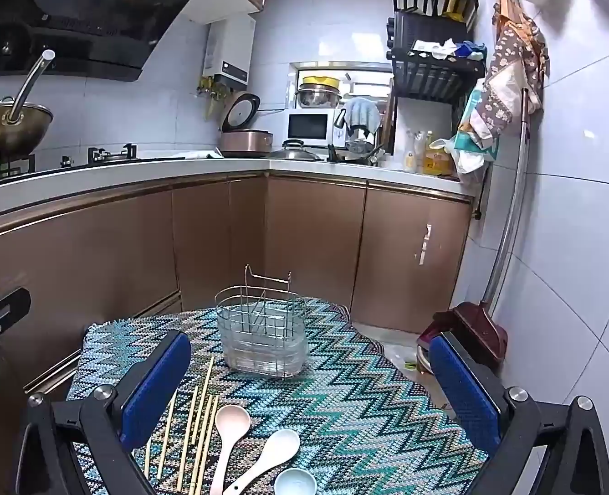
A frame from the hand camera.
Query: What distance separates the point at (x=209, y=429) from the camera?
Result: 0.318 m
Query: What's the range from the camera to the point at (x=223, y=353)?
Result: 0.456 m
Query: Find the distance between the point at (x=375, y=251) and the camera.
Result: 1.188 m
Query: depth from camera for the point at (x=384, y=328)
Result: 1.270 m
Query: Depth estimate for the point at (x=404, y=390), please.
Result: 0.417 m
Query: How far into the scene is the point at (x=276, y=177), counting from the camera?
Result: 1.241 m
